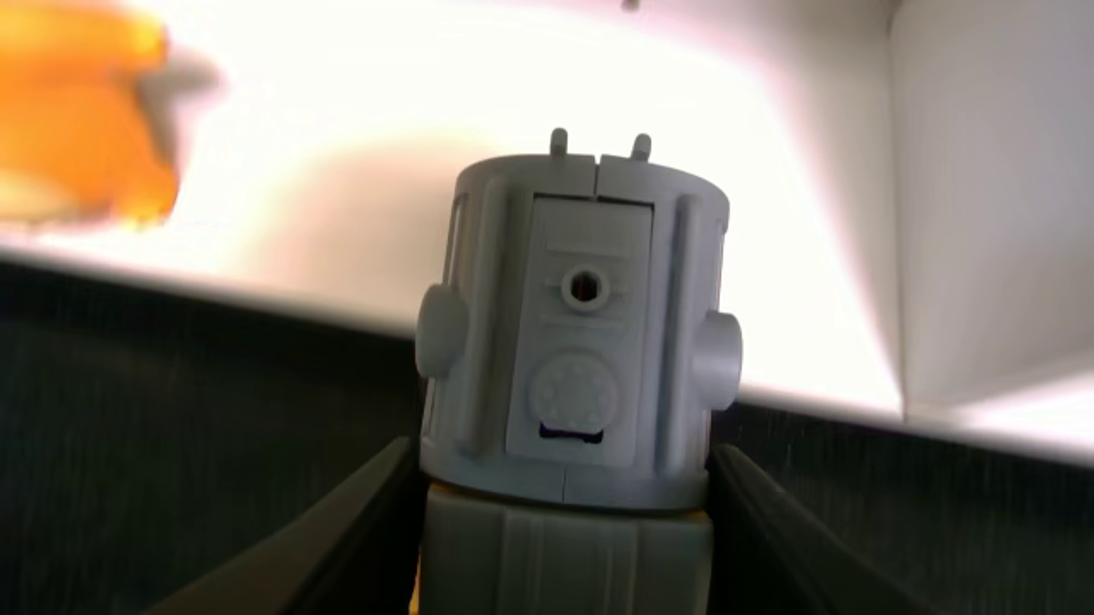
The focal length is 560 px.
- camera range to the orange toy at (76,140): 16 cm
